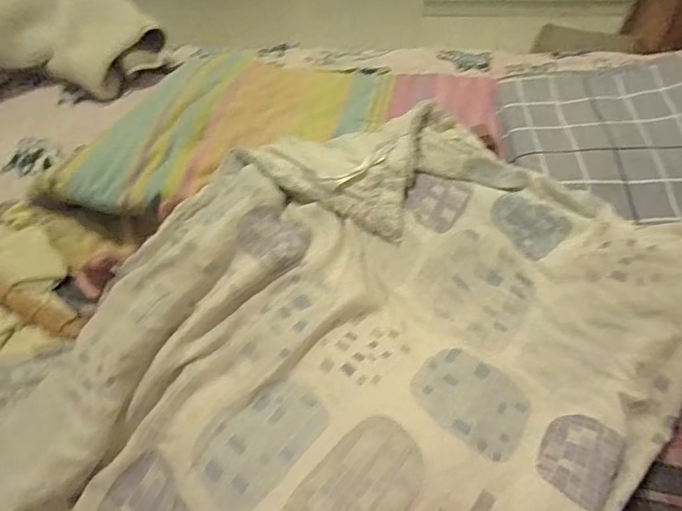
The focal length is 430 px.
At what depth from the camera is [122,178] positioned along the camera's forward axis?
0.709 metres

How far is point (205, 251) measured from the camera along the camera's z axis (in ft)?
1.946

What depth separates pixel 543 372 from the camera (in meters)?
0.548

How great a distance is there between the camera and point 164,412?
0.544 metres

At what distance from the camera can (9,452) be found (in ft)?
1.806

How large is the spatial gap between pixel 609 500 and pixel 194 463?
448mm

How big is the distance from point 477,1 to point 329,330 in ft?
7.841

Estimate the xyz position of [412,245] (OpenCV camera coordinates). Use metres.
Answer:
(0.110, -0.013, 0.657)

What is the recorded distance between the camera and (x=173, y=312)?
1.882 feet

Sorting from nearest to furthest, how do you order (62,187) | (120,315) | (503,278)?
(120,315)
(503,278)
(62,187)

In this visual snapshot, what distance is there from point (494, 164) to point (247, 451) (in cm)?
57.1

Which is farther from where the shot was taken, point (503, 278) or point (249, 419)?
point (503, 278)

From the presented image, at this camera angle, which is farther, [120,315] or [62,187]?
[62,187]

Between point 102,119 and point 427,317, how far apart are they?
3.043ft

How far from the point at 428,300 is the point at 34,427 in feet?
1.815

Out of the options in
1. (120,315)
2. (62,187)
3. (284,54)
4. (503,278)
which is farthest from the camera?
(284,54)

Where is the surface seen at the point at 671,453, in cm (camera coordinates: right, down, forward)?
(42.2, 25.4, 52.4)

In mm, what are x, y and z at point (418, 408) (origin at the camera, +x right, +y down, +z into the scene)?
(87, 174, 469)

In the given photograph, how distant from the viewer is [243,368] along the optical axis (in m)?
0.546

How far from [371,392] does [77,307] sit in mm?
549

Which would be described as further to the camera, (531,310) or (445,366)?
(531,310)

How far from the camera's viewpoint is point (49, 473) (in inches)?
19.85

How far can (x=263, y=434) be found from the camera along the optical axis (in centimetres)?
49.5
